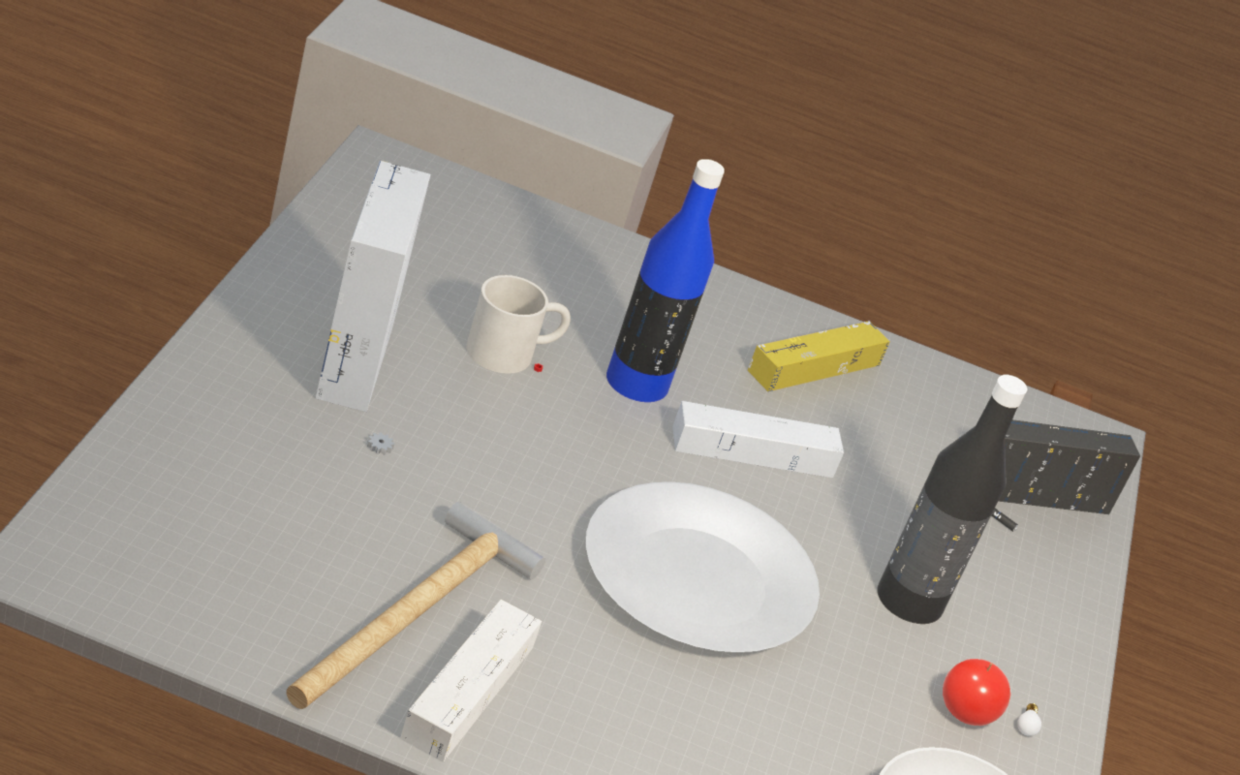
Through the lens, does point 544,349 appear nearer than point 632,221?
Yes

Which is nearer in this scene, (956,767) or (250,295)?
(956,767)

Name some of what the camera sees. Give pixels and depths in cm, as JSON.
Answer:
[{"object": "plate", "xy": [702, 567], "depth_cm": 222.8}]

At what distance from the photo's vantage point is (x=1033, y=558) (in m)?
2.40

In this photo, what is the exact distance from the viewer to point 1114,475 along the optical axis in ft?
8.07

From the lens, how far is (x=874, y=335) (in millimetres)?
2599

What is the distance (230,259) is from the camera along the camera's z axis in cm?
392.1

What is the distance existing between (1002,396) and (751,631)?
1.145ft

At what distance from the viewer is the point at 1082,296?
463.4 centimetres

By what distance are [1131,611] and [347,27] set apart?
1727mm

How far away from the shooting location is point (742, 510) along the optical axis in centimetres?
229.7

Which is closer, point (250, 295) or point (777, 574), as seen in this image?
point (777, 574)

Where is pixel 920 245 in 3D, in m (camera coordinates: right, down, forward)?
(0.659, -0.311, 4.624)

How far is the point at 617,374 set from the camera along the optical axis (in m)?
2.43

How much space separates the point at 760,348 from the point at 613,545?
41.1cm

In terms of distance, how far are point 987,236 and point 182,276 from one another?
185.3 cm

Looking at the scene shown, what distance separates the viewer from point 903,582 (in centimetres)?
223.3

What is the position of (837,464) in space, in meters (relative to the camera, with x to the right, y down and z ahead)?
(0.248, 0.088, 2.404)
